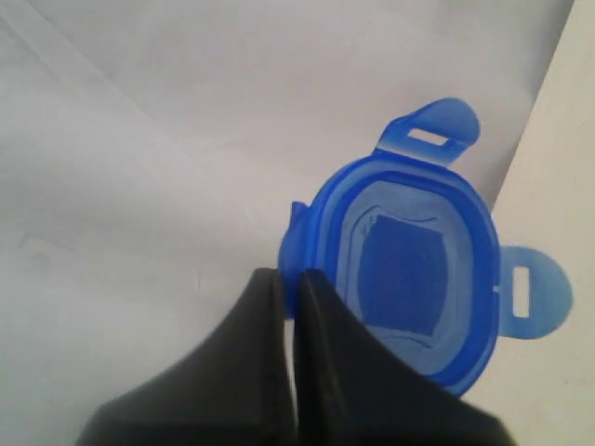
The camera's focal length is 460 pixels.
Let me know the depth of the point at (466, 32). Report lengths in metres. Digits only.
0.438

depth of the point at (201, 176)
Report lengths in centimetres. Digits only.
41.6

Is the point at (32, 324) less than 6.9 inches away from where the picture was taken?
no

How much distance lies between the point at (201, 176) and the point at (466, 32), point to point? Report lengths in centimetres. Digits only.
28.4

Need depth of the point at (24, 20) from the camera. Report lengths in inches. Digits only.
15.1

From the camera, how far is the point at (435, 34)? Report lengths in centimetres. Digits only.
43.3

